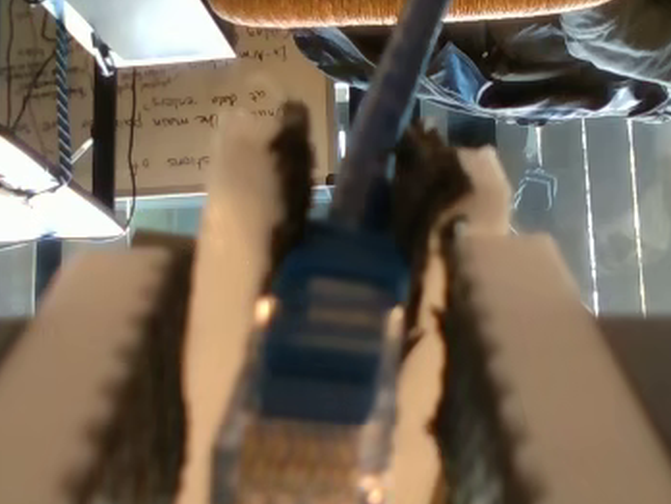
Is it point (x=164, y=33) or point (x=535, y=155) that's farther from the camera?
Point (x=535, y=155).
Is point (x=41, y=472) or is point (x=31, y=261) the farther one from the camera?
Point (x=31, y=261).
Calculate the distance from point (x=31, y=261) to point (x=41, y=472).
2.61 m.
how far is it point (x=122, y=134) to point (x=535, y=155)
1.16 m.
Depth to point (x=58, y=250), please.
2.60 m.
